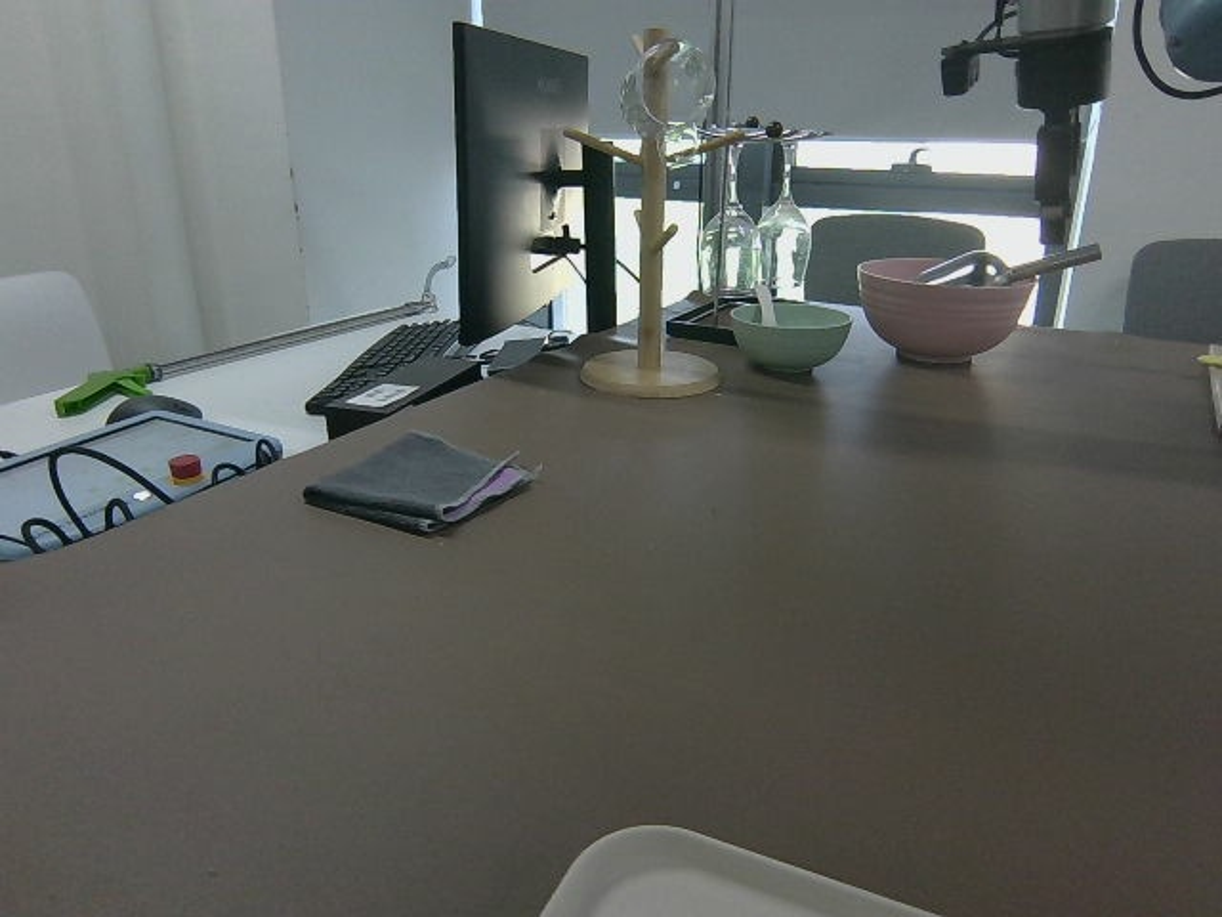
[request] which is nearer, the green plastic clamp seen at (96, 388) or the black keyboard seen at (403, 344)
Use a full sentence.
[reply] Checking the green plastic clamp seen at (96, 388) against the black keyboard seen at (403, 344), the one with less depth is the green plastic clamp.
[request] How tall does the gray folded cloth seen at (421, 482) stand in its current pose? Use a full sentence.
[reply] The gray folded cloth seen at (421, 482) rises 1.7 cm from the work surface.
